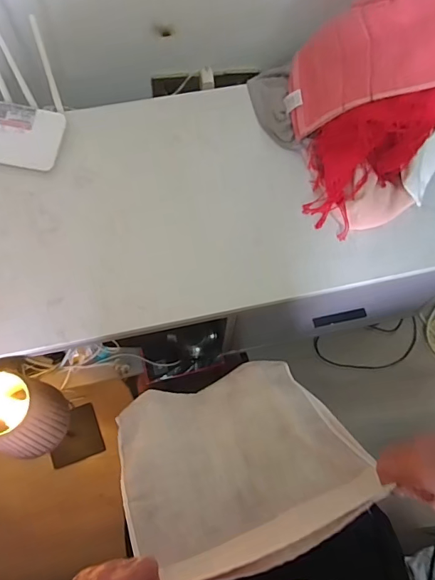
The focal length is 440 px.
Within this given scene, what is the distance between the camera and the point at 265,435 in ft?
2.113

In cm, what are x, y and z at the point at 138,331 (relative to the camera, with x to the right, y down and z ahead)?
(-13.9, 7.6, 76.4)

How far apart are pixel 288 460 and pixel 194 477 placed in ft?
0.460

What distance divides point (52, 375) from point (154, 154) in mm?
516

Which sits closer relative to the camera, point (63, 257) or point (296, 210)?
point (63, 257)

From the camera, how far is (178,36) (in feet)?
3.430

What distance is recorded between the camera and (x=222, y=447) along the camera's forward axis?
65.4cm

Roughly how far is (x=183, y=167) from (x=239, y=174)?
0.378ft

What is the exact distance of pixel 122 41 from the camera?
3.382 feet

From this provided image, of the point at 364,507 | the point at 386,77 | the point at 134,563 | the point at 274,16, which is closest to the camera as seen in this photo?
the point at 134,563

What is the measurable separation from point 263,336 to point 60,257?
0.565 metres

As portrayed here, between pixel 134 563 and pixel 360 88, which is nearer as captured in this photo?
pixel 134 563

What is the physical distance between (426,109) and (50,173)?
2.223 ft

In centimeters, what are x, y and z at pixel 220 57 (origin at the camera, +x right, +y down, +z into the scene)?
(0.6, -53.3, 107.6)

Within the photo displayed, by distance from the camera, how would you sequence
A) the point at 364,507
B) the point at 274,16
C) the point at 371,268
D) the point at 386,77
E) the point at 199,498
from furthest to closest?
the point at 274,16 > the point at 371,268 > the point at 386,77 > the point at 199,498 > the point at 364,507

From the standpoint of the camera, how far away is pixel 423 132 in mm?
775

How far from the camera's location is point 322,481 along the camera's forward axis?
53.8cm

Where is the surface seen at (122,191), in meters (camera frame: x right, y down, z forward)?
(-0.187, -0.190, 0.880)

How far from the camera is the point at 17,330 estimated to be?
0.745 m

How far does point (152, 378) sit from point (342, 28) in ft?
2.506

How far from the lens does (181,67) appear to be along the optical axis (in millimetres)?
1078

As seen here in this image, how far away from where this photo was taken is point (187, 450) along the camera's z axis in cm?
64.5

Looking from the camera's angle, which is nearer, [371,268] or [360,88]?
[360,88]
